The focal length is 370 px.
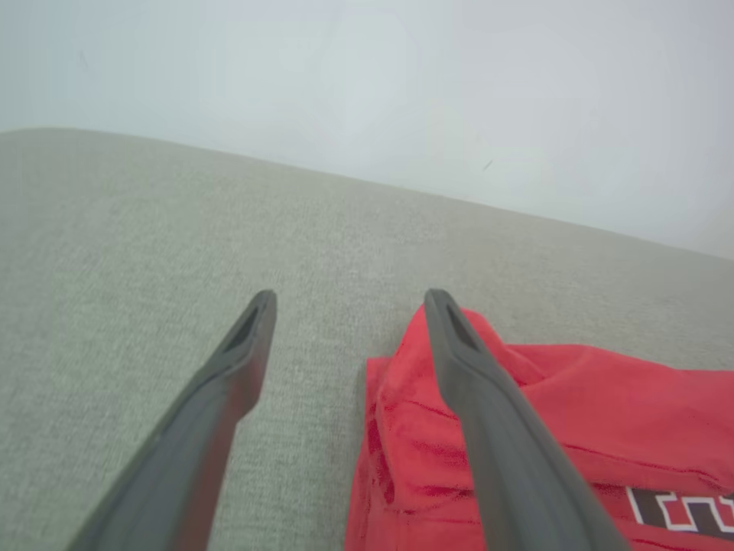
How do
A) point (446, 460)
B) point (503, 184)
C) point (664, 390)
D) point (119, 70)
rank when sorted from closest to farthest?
point (446, 460) < point (664, 390) < point (119, 70) < point (503, 184)

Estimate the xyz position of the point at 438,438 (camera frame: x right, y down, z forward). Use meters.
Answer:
(0.031, 0.070, 0.158)

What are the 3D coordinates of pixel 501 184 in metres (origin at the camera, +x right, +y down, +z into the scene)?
(0.214, -0.145, 0.606)

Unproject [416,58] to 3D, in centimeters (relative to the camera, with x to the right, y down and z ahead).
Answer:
(6.4, -28.3, 49.5)

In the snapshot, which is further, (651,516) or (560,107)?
(560,107)

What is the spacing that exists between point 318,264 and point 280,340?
0.072 meters

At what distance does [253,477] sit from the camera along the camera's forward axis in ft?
0.487

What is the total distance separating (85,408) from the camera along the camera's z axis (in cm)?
15.1

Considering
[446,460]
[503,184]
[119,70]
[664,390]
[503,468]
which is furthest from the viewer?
[503,184]

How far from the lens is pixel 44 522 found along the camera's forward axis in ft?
0.396

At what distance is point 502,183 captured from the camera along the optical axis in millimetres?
605

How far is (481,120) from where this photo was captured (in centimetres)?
54.7

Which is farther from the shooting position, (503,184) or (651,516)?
(503,184)

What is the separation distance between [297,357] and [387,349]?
5.2cm

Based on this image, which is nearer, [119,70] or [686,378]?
[686,378]

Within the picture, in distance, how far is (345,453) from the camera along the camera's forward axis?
16.4 centimetres

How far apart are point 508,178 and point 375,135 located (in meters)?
0.222

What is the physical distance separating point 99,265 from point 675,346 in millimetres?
404

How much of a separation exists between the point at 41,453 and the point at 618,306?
0.379 meters

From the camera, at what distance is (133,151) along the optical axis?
344 millimetres

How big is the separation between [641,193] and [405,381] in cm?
65.2

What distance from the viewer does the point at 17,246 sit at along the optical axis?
8.36 inches

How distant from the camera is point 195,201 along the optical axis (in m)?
0.287
